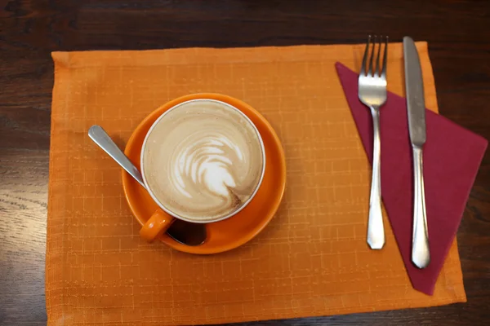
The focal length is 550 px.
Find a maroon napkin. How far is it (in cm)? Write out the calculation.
Position in the image: (438, 174)
Opposite edges: (339, 63), (432, 292)
Apparent size = √((432 − 339)² + (292 − 63)²) = 247 px
Physical size ≈ 22.8 cm
Distance from the camera = focal length × physical size / apparent size = 550 × 22.8 / 247 = 50.8 cm
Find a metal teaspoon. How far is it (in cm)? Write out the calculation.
Position in the image: (118, 155)
Opposite edges: (91, 127), (198, 244)
Apparent size = √((198 − 91)² + (244 − 127)²) = 159 px
Physical size ≈ 13.6 cm
Distance from the camera = focal length × physical size / apparent size = 550 × 13.6 / 159 = 47.0 cm
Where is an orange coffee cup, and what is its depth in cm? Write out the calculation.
Position in the image: (166, 211)
Opposite edges: (149, 240), (229, 97)
Apparent size = √((229 − 149)² + (240 − 97)²) = 164 px
Physical size ≈ 12.9 cm
Distance from the camera = focal length × physical size / apparent size = 550 × 12.9 / 164 = 43.3 cm
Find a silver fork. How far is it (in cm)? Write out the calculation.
Position in the image: (375, 102)
Opposite edges: (370, 35), (376, 248)
Apparent size = √((376 − 370)² + (248 − 35)²) = 213 px
Physical size ≈ 20.2 cm
Distance from the camera = focal length × physical size / apparent size = 550 × 20.2 / 213 = 52.2 cm
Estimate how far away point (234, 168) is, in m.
0.43
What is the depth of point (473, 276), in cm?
49.8
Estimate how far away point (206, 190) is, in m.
0.43
